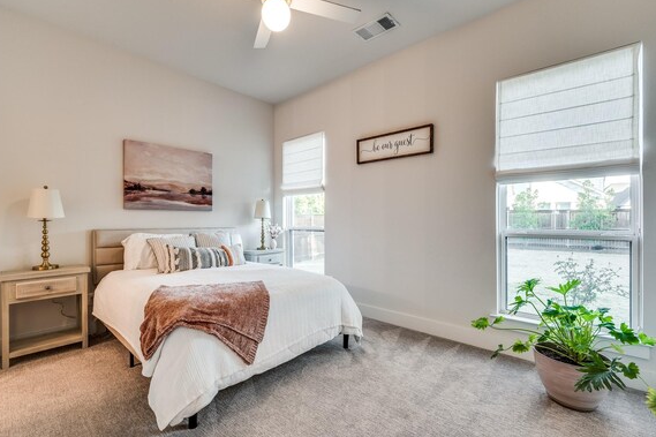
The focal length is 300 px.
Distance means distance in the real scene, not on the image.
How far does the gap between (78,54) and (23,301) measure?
7.79 ft

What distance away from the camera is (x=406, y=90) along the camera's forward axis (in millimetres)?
3305

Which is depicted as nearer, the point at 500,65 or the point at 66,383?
the point at 66,383

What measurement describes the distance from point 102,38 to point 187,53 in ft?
2.63

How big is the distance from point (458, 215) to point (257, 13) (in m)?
2.58

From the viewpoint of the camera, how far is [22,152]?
8.53 ft

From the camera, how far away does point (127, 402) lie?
6.11 ft

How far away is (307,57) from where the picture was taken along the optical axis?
334 centimetres

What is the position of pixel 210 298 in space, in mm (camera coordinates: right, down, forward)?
(-784, 527, 1955)

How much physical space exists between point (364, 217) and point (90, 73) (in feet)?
10.8

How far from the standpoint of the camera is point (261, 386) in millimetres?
2079

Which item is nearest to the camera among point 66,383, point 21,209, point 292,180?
point 66,383

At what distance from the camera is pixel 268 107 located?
4.65m

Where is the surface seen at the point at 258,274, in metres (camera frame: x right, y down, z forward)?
(-0.64, 0.51, 2.71)

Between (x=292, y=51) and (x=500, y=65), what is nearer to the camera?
(x=500, y=65)

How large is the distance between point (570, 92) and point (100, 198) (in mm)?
4360

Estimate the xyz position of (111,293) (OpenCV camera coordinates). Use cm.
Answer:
(-186, 64, 248)

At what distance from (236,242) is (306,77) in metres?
2.26

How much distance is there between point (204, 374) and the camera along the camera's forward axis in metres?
1.62

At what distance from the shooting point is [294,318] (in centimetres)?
224

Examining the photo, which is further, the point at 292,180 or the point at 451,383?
the point at 292,180

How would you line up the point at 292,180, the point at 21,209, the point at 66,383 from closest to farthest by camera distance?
the point at 66,383, the point at 21,209, the point at 292,180

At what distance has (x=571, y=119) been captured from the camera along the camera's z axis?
240cm
